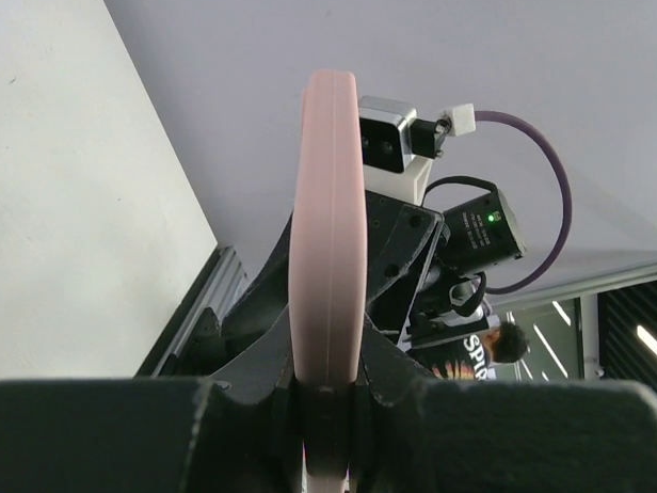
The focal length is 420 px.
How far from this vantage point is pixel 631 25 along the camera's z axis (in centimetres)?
67.8

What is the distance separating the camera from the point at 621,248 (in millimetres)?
856

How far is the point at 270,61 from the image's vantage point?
73.4 cm

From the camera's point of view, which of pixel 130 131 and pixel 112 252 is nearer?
pixel 112 252

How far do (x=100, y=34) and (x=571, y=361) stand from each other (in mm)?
4886

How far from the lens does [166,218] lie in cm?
67.3

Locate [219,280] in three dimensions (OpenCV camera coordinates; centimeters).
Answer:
(-20.7, 6.4, 79.3)

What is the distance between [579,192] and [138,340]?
813 millimetres

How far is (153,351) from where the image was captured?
554 mm

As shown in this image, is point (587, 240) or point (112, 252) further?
point (587, 240)

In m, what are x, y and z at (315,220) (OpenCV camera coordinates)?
(-0.002, -0.004, 0.068)

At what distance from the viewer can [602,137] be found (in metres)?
0.756

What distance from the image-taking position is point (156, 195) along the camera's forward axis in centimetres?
66.3

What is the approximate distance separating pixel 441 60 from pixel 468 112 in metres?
0.510

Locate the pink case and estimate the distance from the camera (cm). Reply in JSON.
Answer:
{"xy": [326, 227], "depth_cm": 6.7}

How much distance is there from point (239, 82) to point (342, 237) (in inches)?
29.96

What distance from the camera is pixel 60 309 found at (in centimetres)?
42.4

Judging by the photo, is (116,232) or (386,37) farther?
(386,37)
